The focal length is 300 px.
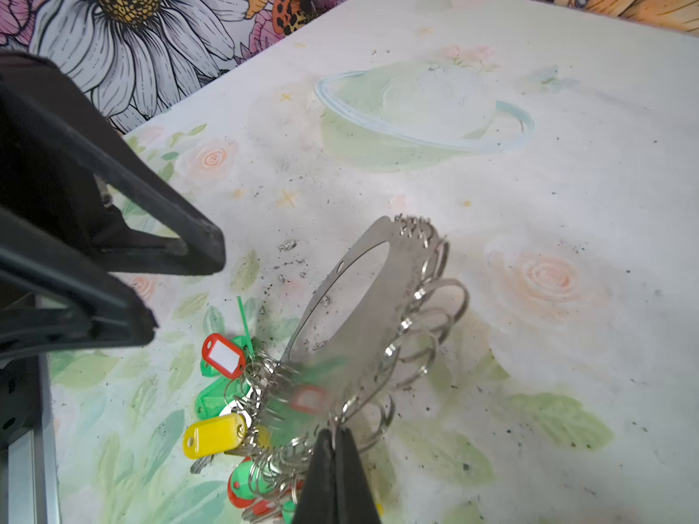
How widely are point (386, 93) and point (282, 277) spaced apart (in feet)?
0.870

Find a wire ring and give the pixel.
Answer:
(334,421)

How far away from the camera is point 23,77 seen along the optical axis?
89 millimetres

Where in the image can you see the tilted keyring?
(377,291)

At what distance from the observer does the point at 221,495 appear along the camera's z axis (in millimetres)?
187

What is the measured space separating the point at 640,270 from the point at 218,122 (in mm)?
484

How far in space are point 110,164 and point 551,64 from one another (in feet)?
1.452

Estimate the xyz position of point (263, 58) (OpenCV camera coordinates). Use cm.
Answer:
(-14.5, -31.6, 50.0)

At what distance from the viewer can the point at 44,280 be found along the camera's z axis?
0.195ft

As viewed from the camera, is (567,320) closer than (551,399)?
No

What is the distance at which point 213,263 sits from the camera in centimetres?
9.9

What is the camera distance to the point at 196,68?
20.12 inches

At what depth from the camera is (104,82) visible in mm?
447

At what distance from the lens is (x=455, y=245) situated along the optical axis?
257 mm

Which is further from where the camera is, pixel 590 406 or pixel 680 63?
pixel 680 63

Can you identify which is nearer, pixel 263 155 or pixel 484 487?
pixel 484 487

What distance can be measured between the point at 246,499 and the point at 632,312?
0.281 metres

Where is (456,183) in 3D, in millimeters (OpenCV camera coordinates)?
(101, -69, 292)

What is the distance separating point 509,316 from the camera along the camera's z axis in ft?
0.719
